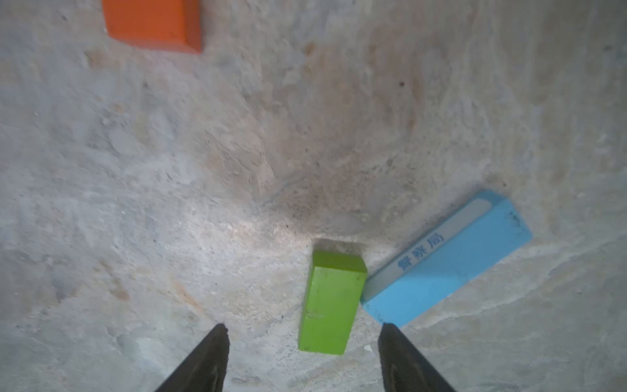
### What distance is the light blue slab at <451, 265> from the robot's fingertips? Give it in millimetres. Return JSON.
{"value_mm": 83}

